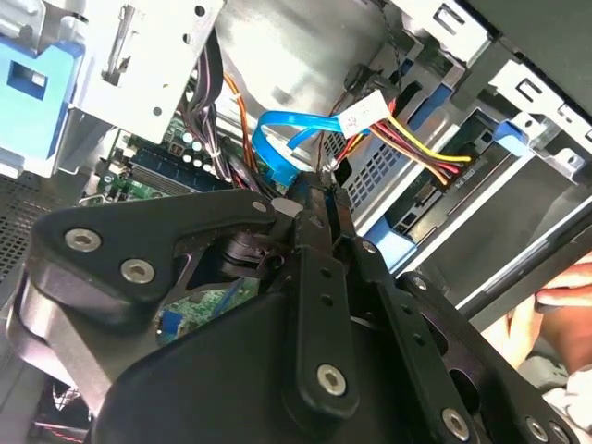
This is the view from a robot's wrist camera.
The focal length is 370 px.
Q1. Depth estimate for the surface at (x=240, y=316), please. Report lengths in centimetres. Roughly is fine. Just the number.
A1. 8

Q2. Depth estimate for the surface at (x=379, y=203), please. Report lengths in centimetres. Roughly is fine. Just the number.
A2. 20

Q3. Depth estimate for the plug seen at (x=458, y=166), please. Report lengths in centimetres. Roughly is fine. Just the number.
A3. 17

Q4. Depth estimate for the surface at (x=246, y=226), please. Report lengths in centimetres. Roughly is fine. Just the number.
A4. 10

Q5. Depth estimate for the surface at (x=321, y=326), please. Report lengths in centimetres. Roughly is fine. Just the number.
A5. 7

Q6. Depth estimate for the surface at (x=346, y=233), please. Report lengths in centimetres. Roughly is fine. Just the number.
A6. 13

